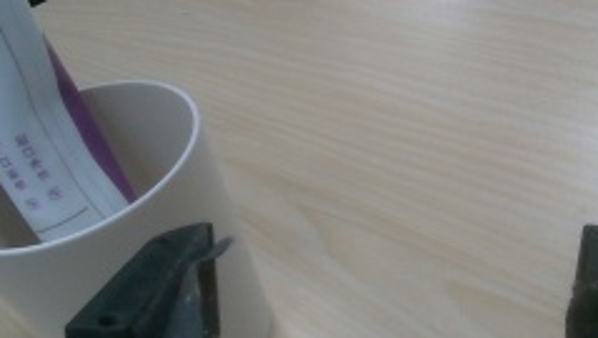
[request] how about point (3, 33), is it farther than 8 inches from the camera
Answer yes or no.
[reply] no
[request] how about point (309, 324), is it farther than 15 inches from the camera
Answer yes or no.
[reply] no
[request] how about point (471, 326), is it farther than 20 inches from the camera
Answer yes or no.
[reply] no
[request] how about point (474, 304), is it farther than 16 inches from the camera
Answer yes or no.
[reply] no
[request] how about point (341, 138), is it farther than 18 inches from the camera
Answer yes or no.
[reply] no
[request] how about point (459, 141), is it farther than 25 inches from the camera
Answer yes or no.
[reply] no
